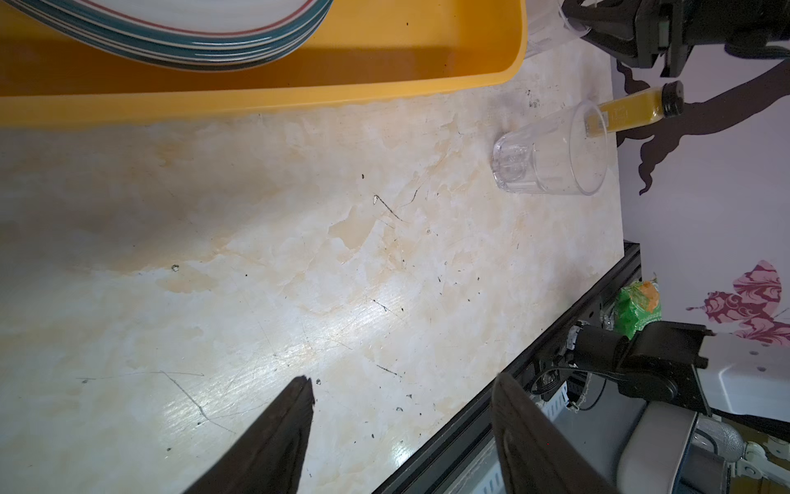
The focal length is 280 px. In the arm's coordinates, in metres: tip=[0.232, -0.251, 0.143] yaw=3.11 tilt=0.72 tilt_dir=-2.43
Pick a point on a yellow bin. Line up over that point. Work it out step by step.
Yellow bin: pixel (385, 48)
Going straight down, the gripper lands at: (297, 308)
Error right in the image: about 0.070 m
Error up in the image: about 0.200 m
Image right, in the arm's axes = (cos(yaw), sin(yaw)) = (cos(3.11), sin(3.11)) = (-1.000, 0.032)
Image up, in the arm's axes = (-sin(yaw), cos(yaw)) = (-0.032, -1.000)
Move = error right * image right + error up * image up = 0.070 * (-1.000, 0.032) + 0.200 * (-0.032, -1.000) = (-0.076, -0.198) m
New position = tip + move = (0.232, -0.251) + (-0.076, -0.198) = (0.156, -0.449) m
Distance to move = sqrt((-0.076)^2 + (-0.198)^2) = 0.212 m
Lined up before the move (within 0.02 m)? 0.212 >= 0.02, so no
